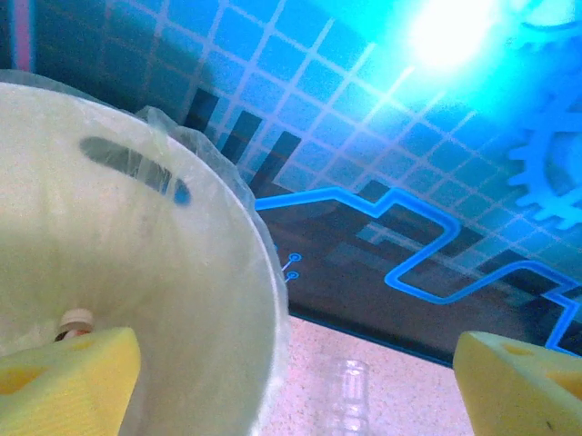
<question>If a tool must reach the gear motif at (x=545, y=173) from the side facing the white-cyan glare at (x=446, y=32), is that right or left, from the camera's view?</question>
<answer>left</answer>
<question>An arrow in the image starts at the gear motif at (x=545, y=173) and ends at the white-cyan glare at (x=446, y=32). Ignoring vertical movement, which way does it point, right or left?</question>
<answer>left</answer>
